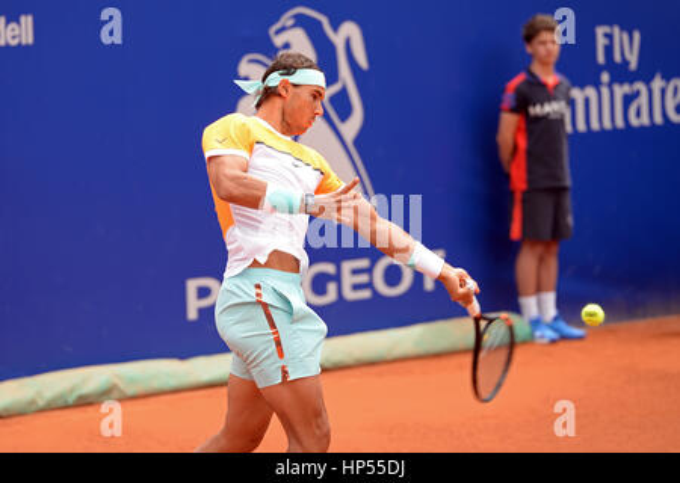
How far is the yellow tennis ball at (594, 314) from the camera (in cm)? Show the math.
Endpoints: (580, 314), (605, 314)
True size ≈ 10.7 cm
Size in pixels = 605 - 580 = 25 px
Focal length ≈ 2140 px
Distance = focal length · true size / size in pixels = 2140 · 10.7 / 25 = 915.9 cm
